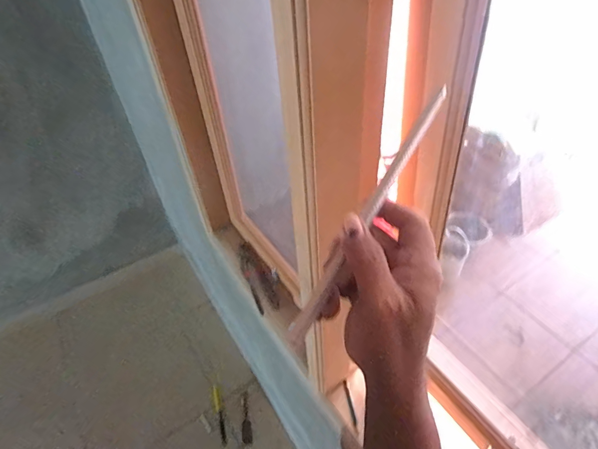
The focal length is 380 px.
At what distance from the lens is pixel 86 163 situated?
68.69 inches

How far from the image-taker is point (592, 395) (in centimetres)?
168.4

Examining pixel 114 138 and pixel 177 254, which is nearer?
pixel 114 138

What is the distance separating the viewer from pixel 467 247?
1.99 meters

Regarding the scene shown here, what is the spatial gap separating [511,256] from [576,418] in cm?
87.9

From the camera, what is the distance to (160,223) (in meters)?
2.04

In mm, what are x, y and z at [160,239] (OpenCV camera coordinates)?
(-745, 79, 2075)

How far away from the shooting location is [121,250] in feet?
6.69

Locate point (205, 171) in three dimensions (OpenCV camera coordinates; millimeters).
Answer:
(-244, -140, 1012)

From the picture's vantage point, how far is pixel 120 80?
152.7cm

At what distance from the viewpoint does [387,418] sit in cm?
32.1

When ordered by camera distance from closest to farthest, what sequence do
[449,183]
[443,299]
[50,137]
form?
[449,183], [50,137], [443,299]

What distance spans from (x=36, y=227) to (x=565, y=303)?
104.29 inches

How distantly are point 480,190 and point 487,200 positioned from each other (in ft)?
0.23

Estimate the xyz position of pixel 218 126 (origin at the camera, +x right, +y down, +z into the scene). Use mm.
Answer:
(-184, -224, 879)

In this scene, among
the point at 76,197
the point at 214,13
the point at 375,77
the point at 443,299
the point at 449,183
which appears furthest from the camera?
the point at 443,299

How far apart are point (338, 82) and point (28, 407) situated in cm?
221.5

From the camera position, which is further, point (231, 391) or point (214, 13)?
point (231, 391)

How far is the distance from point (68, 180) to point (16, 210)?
258 mm

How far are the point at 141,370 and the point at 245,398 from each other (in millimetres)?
620

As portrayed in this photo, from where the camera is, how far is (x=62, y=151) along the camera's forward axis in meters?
1.67

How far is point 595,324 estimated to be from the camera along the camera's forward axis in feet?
6.06

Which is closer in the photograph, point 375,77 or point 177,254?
point 375,77
